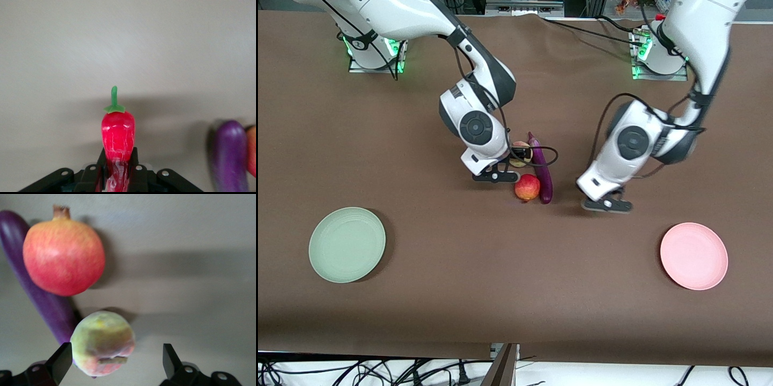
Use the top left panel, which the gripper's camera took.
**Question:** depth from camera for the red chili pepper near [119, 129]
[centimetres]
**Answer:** About 12.1 cm.

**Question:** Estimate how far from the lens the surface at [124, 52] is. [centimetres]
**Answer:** About 20.7 cm.

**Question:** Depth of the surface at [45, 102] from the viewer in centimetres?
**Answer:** About 21.2 cm.

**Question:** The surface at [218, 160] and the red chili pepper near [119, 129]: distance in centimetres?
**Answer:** About 16.3 cm.

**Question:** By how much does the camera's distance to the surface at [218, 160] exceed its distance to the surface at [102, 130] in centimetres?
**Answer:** About 7.8 cm.

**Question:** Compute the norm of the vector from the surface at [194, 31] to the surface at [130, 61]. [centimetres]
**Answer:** About 9.5 cm.

